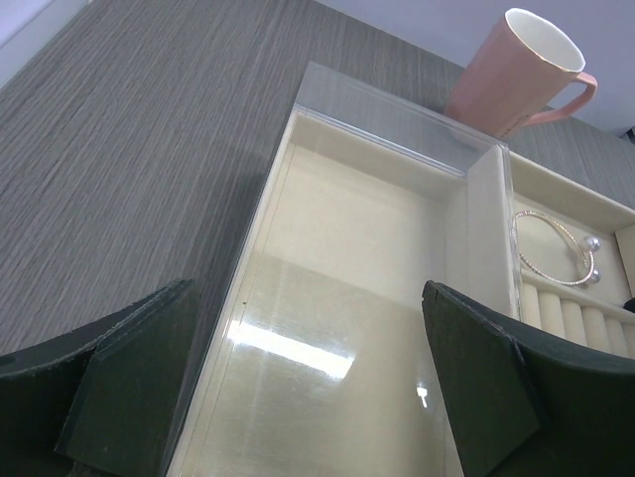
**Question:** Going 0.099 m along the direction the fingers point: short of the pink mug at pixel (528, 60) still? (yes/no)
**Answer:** Yes

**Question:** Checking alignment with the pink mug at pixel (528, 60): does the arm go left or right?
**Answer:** right

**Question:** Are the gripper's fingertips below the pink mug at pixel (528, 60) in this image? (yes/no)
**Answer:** Yes

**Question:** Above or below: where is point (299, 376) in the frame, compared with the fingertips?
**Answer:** Below

